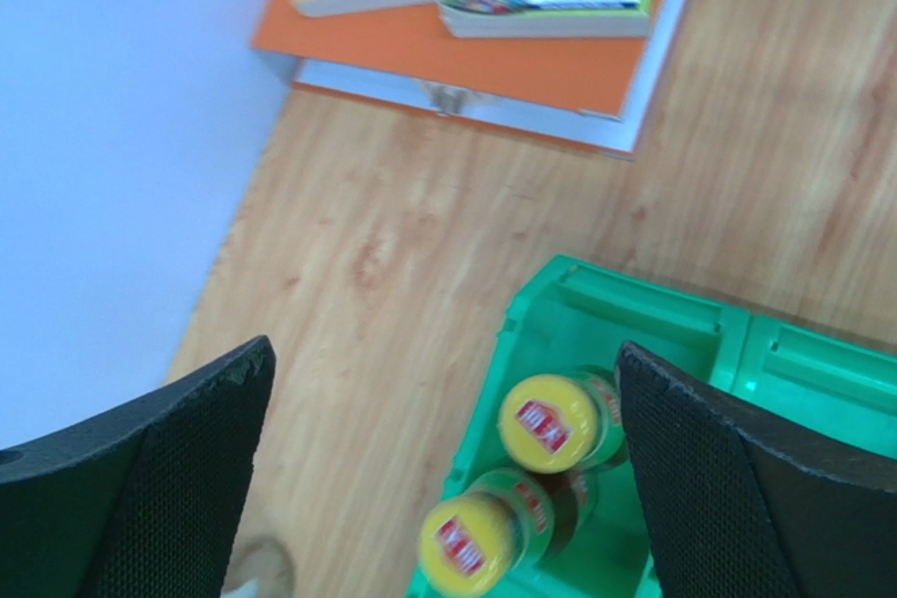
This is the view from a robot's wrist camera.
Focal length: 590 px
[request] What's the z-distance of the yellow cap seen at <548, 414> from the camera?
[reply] around 20.3 cm
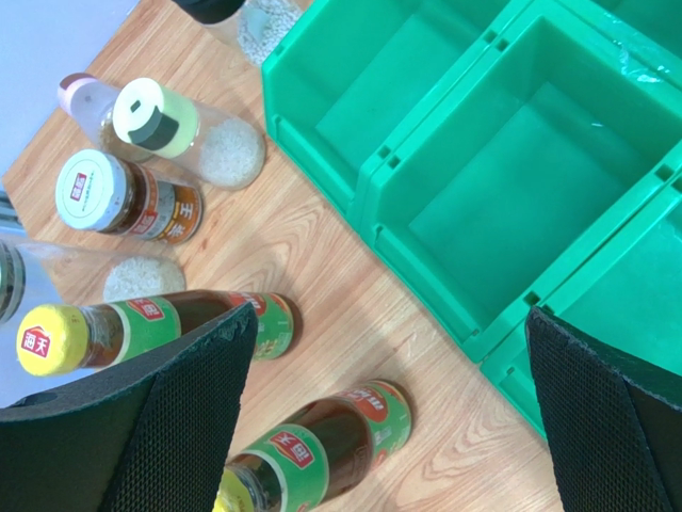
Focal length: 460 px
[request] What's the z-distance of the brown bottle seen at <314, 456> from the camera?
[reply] around 21.4 cm
